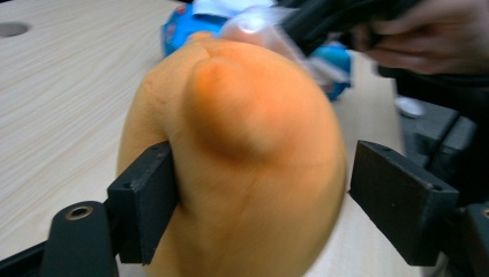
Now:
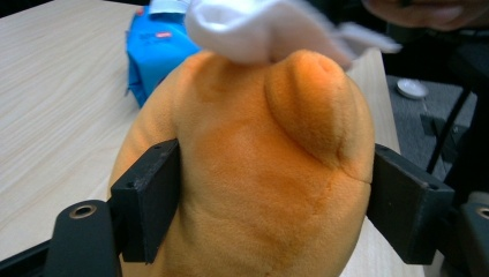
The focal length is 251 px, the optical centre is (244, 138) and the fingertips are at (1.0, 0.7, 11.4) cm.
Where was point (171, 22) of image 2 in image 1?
[212, 23]
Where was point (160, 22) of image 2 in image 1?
[202, 21]
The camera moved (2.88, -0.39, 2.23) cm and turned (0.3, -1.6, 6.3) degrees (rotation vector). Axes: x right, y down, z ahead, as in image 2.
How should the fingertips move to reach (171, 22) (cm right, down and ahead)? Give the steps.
Match in image 1: (212, 23)
Lens distortion: small
With the camera's turn undone = (212, 23) rotated by (-0.3, 1.6, -6.3) degrees = (207, 29)
Shift in x = 207 - 171 = 36 px
Pixels from centre = 207 - 244 = -37 px
Depth = (focal length * move right - pixels from centre * move ahead) / shift = (251 * 2.88 - (-37) * 2.23) / 36 = (722.88 - (-82.51)) / 36 = 805.39 / 36 = 22.4 cm
Right of the camera = (x - centre x) * depth / focal length = (171 - 244) * 22.4 / 251 = -6.5 cm
Down from the camera = (y - centre y) * depth / focal length = (22 - 138) * 22.4 / 251 = -10.4 cm
From the fingertips = (right, down, depth) - fingertips = (-6.5, -10.4, 22.4) - (1.0, 0.7, 11.4) = (-7.5, -11.1, 11.0) cm
Between the fingers? no
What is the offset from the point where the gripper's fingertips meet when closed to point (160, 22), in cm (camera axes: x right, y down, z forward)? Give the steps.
Match in image 1: (202, 21)
Lens distortion: small
With the camera's turn undone = (202, 21) rotated by (-0.3, 1.6, -6.3) degrees = (197, 28)
Shift in x = 197 - 160 = 37 px
Pixels from centre = 197 - 244 = -47 px
Depth = (focal length * move right - pixels from centre * move ahead) / shift = (251 * 2.88 - (-47) * 2.23) / 37 = (722.88 - (-104.81)) / 37 = 827.69 / 37 = 22.4 cm
Right of the camera = (x - centre x) * depth / focal length = (160 - 244) * 22.4 / 251 = -7.5 cm
Down from the camera = (y - centre y) * depth / focal length = (22 - 138) * 22.4 / 251 = -10.4 cm
From the fingertips = (right, down, depth) - fingertips = (-7.5, -10.4, 22.4) - (1.0, 0.7, 11.4) = (-8.5, -11.1, 11.0) cm
Between the fingers? no
